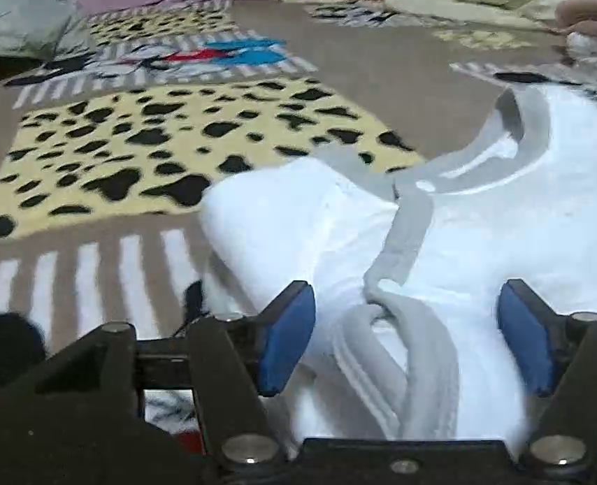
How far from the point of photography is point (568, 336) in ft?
0.305

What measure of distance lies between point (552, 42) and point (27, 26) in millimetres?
810

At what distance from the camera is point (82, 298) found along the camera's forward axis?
22.9 centimetres

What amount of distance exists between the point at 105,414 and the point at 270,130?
0.343 metres

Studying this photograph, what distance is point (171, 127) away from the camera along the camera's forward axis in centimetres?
41.0

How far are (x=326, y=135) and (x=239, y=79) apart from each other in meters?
0.193

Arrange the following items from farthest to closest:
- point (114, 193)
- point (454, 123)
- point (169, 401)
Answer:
point (454, 123) → point (114, 193) → point (169, 401)

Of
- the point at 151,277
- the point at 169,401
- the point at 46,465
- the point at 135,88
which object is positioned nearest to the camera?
the point at 46,465

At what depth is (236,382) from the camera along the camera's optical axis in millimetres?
82

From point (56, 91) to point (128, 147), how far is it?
206mm

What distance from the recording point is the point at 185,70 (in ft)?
1.878

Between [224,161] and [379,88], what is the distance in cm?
22.5

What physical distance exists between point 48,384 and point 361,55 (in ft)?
2.050

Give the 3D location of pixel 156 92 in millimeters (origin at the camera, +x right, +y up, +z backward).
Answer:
(-147, 144, -496)

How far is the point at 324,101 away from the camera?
45.9 cm

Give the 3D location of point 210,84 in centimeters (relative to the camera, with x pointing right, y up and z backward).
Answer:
(-9.5, 15.9, -51.7)

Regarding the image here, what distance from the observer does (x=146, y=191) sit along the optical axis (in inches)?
12.38

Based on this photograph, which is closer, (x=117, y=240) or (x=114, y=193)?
(x=117, y=240)

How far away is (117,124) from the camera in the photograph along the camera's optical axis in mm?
437

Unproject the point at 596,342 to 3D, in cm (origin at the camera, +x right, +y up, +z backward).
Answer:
(5.2, -2.0, -8.2)

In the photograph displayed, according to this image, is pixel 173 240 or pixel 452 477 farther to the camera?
pixel 173 240

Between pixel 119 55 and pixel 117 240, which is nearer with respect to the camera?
pixel 117 240

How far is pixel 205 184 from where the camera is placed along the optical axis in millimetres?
319
